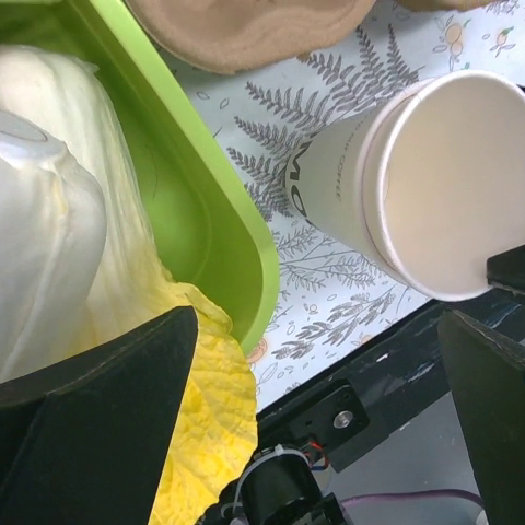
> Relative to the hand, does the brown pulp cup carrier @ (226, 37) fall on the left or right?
left
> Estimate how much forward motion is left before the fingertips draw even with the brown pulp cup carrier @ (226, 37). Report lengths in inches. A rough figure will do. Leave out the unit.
4
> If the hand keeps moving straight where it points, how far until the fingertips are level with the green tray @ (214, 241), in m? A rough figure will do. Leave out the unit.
0.09
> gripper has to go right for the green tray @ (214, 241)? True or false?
false
